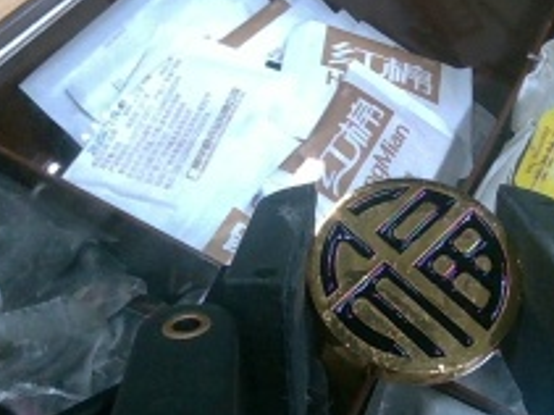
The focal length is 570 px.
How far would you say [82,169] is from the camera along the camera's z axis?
0.167 metres

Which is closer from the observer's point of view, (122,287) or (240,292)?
(240,292)

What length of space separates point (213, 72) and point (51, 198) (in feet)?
0.217

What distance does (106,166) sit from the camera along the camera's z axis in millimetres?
166

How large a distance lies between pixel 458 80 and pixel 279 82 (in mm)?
66

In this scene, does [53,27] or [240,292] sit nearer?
[240,292]

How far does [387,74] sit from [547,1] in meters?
0.054

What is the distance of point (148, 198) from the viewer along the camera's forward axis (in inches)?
6.33

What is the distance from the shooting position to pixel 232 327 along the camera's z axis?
0.234ft

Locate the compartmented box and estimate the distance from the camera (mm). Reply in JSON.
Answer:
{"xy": [59, 11], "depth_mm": 169}

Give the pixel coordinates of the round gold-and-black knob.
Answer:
[413,282]

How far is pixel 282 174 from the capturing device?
156 mm

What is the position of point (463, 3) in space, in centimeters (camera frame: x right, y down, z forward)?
(6.3, -6.9, 18.6)

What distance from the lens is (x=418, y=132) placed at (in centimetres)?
17.7

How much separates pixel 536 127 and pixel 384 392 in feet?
0.297

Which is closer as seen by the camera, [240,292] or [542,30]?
[240,292]

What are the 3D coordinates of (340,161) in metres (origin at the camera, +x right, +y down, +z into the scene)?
(0.018, -0.013, 0.162)

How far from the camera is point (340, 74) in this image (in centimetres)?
18.2

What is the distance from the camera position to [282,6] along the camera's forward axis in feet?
0.683
